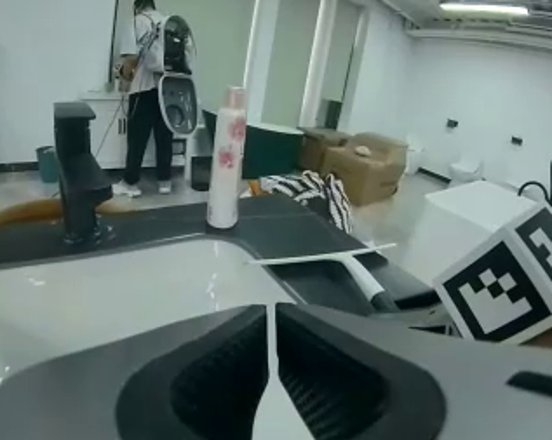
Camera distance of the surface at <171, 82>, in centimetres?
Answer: Somewhere near 158.5 centimetres.
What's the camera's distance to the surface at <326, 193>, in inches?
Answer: That's 58.6 inches.
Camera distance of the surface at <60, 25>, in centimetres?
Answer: That's 147.1 centimetres.
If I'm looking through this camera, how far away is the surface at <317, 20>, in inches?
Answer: Roughly 114.4 inches.
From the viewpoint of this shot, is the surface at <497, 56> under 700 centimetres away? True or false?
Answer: true
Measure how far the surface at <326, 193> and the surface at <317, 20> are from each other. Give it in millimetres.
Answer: approx 2933 millimetres
